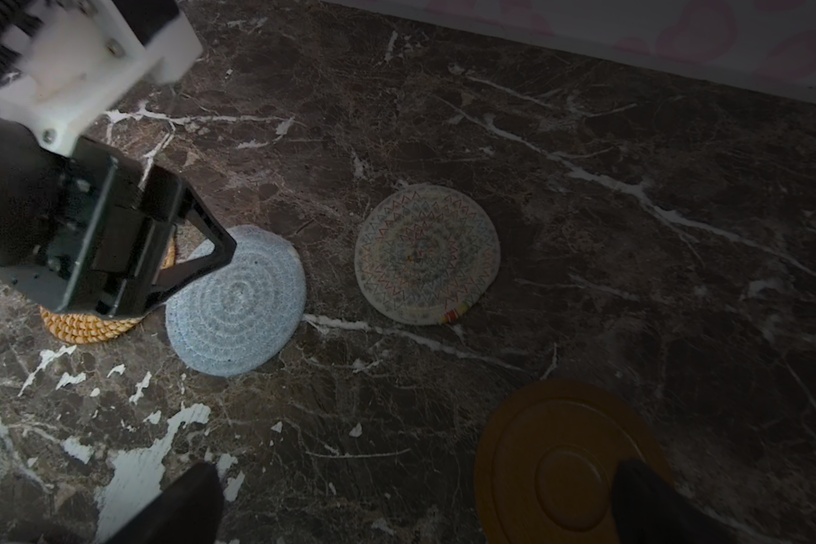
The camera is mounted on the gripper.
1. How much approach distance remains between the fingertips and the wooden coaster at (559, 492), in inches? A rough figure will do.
3 inches more.
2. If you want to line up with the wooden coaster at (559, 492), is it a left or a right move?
Right for the wooden coaster at (559, 492).
